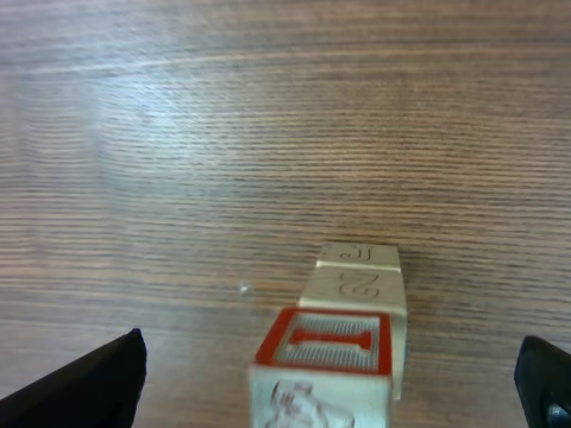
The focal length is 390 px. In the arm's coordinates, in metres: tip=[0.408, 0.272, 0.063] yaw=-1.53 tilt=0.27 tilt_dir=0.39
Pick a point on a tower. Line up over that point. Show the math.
Tower: at (328, 345)
Where the gripper would land: (329, 354)
Error right in the picture ≈ 0.000 m
Error up in the picture ≈ 0.006 m
Picture right, in the arm's axes = (cos(yaw), sin(yaw)) = (cos(-1.53), sin(-1.53)) = (0.041, -0.999)
Picture up, in the arm's axes = (-sin(yaw), cos(yaw)) = (0.999, 0.041)
Move = error right × picture right + error up × picture up = 0.000 × (0.041, -0.999) + 0.006 × (0.999, 0.041) = (0.006, 0.000) m
Goal = tip + move = (0.408, 0.272) + (0.006, 0.000) = (0.414, 0.272) m
Length of the move = √(0.006² + 0.000²) = 0.006 m
Lined up before the move (within 0.02 m)? 0.006 < 0.02, so yes
